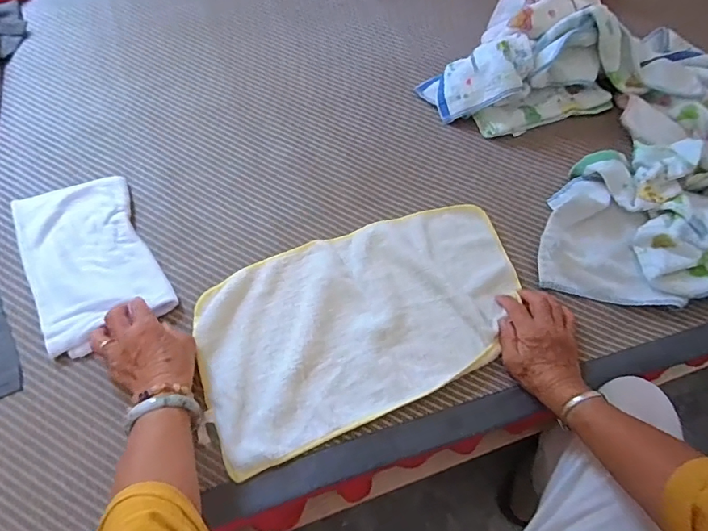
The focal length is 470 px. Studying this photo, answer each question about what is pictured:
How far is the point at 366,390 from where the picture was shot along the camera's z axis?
1.862 ft

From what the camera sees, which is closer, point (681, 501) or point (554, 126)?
point (681, 501)

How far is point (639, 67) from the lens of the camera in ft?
2.632

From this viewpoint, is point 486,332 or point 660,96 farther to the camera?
point 660,96

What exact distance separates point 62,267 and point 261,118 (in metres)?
0.383

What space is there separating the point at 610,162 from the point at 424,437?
47.0 cm

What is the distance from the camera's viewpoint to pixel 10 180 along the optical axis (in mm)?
694

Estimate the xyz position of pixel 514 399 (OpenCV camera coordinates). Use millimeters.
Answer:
(198, 165, 575)

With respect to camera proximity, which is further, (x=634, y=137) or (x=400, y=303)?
(x=634, y=137)

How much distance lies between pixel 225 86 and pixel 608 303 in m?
0.707

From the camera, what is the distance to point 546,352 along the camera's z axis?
564 millimetres

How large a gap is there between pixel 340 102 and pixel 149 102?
0.330 metres

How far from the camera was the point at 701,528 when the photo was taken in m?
0.380

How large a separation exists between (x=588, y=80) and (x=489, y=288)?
1.498ft

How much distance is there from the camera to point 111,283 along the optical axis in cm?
60.6

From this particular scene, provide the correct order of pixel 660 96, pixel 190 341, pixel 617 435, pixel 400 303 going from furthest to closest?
pixel 660 96 → pixel 400 303 → pixel 190 341 → pixel 617 435

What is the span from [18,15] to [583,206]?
102.6 cm

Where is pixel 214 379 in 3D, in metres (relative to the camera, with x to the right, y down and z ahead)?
(-0.168, 0.137, 0.560)

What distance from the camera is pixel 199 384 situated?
1.829 ft

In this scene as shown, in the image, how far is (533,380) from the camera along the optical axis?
55.7 centimetres

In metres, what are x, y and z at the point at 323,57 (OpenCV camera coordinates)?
(-0.057, -0.384, 0.862)

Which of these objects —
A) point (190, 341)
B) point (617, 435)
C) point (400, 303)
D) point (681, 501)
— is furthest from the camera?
point (400, 303)

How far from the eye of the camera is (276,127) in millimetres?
782
